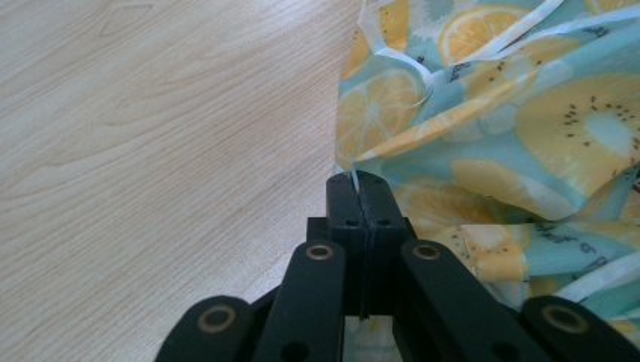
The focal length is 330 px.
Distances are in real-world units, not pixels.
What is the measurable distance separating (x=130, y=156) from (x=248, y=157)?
0.175 feet

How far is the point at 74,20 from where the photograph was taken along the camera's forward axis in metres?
0.176

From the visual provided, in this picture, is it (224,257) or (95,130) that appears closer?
(224,257)

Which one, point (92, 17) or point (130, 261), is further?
point (92, 17)

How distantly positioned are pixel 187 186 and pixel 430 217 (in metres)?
0.098

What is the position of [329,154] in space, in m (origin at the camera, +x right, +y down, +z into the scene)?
(0.004, -0.011, 0.139)

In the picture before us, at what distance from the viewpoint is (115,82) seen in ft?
0.526

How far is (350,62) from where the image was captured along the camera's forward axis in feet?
0.512

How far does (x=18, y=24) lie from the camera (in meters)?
0.176

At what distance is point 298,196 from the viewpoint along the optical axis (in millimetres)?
135

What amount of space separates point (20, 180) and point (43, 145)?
18 millimetres

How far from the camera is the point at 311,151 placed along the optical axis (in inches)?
5.60

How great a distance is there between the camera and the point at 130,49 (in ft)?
0.550

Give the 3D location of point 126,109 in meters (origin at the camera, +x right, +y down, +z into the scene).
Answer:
(-0.092, -0.034, 0.154)

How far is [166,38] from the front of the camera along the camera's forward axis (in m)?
0.169

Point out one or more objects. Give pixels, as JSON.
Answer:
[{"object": "cloth", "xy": [483, 128]}]

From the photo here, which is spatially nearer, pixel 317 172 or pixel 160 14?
pixel 317 172

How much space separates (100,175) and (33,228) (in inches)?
1.27
